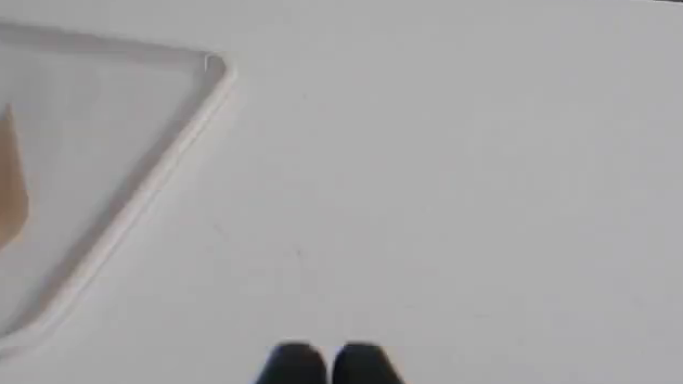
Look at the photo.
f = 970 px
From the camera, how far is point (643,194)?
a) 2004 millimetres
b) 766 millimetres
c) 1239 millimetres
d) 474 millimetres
d
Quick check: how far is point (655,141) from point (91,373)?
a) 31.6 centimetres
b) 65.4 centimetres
a
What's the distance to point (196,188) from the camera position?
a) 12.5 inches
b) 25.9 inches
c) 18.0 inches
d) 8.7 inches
c
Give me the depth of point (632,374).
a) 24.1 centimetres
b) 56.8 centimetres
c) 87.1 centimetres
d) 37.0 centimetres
d
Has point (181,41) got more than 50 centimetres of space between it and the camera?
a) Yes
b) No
a
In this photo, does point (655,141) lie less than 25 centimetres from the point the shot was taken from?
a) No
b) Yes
a
